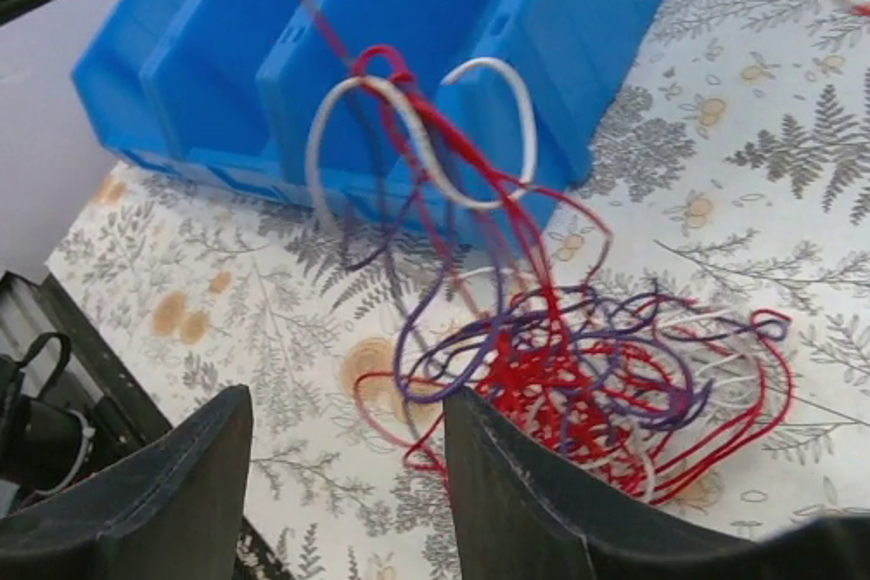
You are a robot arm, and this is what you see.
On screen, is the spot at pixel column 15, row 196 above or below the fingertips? Above.
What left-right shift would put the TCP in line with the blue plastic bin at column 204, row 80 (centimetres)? 11.3 cm to the left.
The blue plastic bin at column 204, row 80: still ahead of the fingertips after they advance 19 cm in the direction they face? Yes.
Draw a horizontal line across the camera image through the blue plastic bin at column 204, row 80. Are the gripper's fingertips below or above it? Below.
